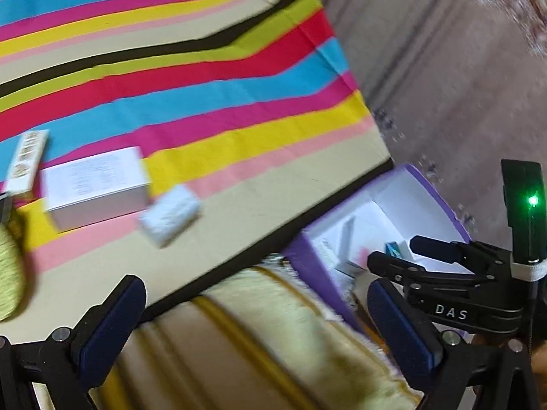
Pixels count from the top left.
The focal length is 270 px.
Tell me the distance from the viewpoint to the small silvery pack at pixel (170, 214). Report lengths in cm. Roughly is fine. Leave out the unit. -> 19
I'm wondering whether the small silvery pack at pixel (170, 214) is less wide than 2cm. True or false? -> False
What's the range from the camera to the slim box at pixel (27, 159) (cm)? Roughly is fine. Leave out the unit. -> 17
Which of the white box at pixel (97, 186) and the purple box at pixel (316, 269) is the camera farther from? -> purple box
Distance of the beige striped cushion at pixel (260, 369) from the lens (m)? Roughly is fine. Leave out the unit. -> 0.13
